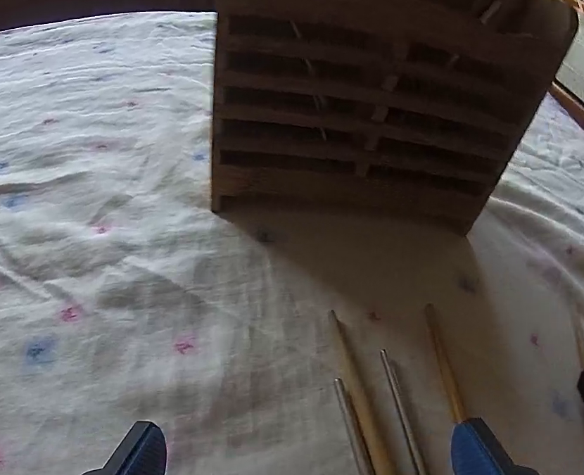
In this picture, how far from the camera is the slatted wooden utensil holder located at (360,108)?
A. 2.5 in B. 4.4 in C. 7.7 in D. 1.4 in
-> C
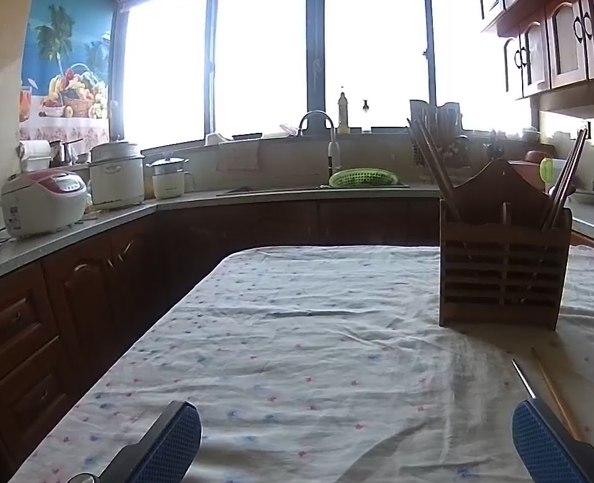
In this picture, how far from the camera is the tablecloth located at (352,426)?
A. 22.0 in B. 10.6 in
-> B
